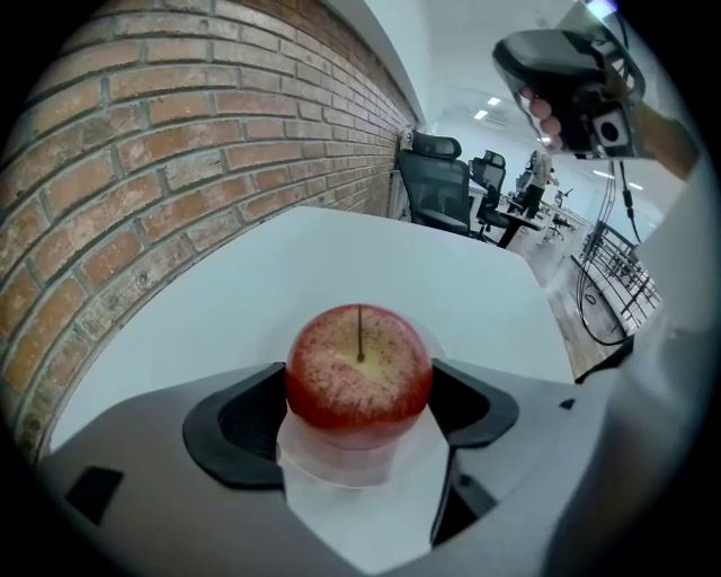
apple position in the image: (357,367)
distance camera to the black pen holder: no black pen holder visible
